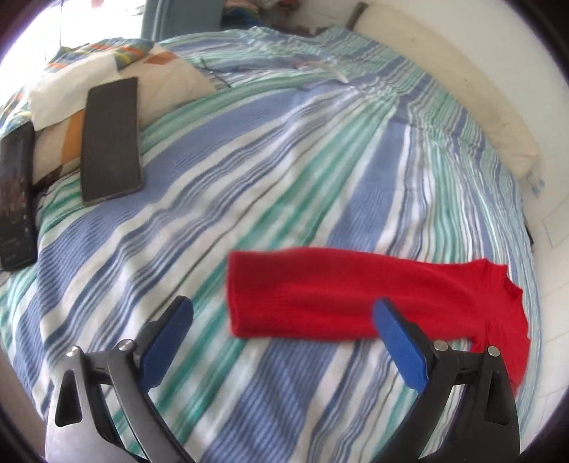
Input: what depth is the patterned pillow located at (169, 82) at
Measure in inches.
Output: Approx. 8.1 inches
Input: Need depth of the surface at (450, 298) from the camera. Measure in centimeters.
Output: Approx. 20.3 centimeters
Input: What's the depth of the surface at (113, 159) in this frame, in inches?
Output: Approx. 6.4 inches
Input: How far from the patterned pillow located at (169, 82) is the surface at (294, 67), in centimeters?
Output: Approx. 39.1 centimeters
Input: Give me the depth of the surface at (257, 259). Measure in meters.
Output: Approx. 0.159 meters
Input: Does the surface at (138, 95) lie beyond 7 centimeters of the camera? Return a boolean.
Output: True
